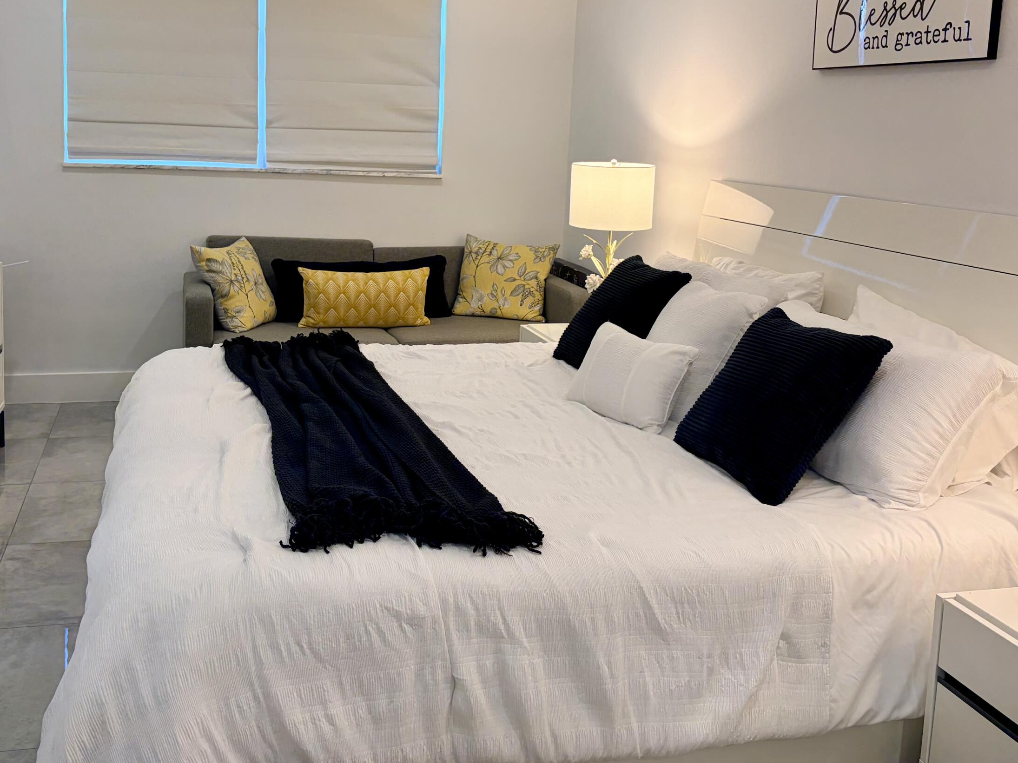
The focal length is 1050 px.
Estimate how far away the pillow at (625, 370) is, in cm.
304.5
